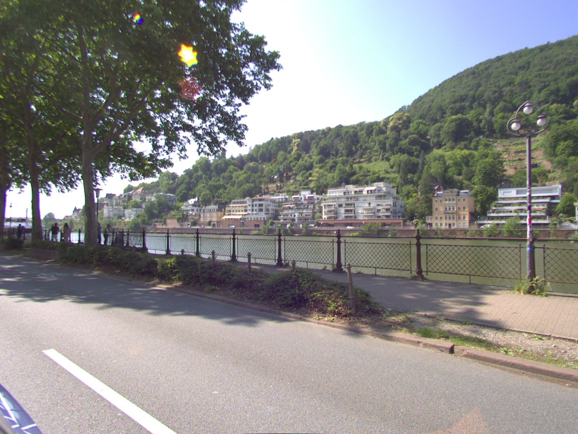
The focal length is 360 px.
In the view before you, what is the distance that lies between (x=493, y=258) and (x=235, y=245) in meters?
9.16

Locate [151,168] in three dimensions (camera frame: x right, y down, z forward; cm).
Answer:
(-1119, -383, 2922)

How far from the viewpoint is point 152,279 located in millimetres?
10315

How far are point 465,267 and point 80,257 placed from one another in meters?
13.4

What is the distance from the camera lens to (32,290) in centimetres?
860

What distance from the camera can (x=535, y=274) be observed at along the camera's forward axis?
24.3 feet

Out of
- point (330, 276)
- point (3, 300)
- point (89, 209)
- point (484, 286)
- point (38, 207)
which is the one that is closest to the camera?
point (3, 300)

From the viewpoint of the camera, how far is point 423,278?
936 cm

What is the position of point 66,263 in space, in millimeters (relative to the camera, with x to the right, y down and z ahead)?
(-9236, 1873, 14845)

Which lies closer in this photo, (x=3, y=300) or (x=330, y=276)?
(x=3, y=300)

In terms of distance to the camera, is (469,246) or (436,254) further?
(436,254)

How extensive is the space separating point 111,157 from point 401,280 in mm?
28454

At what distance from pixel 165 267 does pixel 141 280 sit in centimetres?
110

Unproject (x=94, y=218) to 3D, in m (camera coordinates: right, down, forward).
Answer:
(-10.30, 0.09, 18.98)

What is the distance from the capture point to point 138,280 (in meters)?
10.3

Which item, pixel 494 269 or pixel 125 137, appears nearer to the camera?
pixel 494 269

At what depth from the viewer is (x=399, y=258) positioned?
9.80 meters

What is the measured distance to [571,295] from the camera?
7.21 metres

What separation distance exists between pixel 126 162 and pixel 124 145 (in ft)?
8.01

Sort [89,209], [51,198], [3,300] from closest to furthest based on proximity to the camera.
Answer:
[3,300], [89,209], [51,198]

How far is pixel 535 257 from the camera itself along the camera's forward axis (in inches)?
294

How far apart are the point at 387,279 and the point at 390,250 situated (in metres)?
0.83

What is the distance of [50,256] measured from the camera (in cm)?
1663
